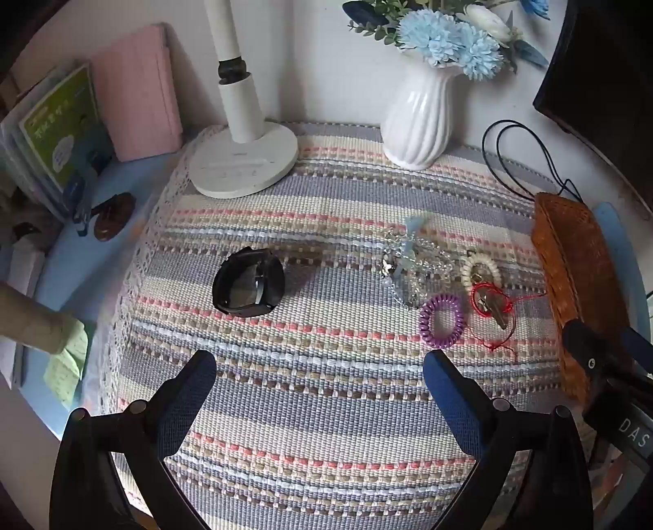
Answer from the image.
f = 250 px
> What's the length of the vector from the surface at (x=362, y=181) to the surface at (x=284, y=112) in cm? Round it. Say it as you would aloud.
twenty centimetres
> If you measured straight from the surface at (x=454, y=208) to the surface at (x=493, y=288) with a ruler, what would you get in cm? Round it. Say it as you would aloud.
twelve centimetres
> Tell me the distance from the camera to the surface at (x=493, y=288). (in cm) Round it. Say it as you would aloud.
twenty-three centimetres
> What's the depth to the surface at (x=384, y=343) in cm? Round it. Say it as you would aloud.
twenty-two centimetres
